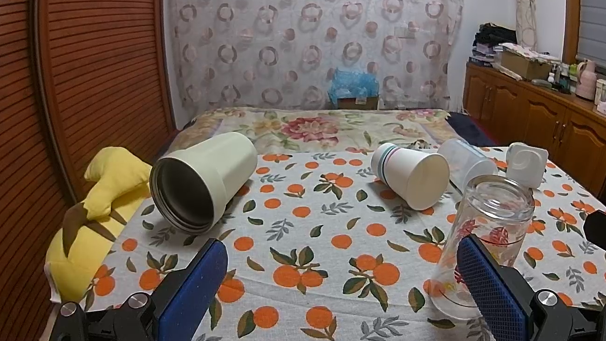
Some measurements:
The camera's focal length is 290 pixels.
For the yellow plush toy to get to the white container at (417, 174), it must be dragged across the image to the right.
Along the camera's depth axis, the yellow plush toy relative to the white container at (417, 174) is farther.
